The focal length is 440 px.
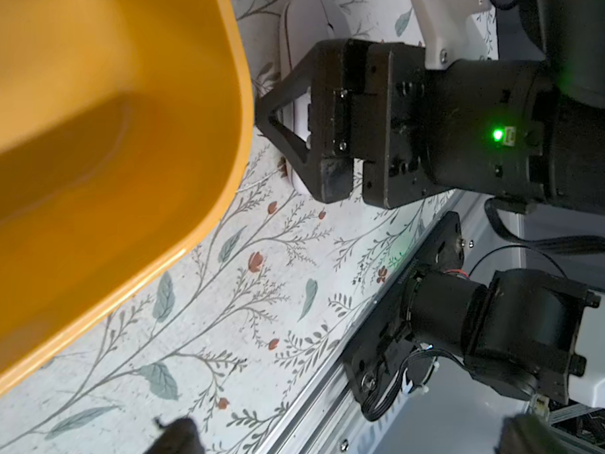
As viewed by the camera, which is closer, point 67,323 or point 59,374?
point 67,323

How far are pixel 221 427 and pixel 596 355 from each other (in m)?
0.243

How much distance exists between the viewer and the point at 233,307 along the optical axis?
0.862 ft

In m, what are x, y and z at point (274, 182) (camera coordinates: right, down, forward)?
(-0.015, -0.026, 0.266)

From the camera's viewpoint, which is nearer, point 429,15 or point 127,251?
point 127,251

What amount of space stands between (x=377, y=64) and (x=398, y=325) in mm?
265

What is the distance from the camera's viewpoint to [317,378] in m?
0.332

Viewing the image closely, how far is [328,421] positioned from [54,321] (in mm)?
260

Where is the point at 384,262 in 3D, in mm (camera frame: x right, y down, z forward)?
(71, 27, 373)

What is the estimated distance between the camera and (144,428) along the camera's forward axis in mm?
236

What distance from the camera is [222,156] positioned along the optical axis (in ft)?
0.546

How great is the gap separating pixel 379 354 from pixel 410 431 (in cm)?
13.7

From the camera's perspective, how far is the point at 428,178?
0.197 metres

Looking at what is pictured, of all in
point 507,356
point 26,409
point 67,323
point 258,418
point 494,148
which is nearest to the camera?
point 67,323

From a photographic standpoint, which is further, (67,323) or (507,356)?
(507,356)

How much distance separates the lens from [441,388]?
501mm

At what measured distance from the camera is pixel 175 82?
0.578 feet

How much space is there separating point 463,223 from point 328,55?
34.2cm

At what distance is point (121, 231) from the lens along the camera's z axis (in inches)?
6.34

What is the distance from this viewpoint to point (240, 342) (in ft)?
0.889

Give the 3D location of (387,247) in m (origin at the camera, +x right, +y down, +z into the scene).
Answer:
(0.074, 0.015, 0.371)

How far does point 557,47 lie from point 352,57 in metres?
0.078

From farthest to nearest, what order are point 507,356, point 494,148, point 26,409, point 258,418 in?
1. point 507,356
2. point 258,418
3. point 26,409
4. point 494,148
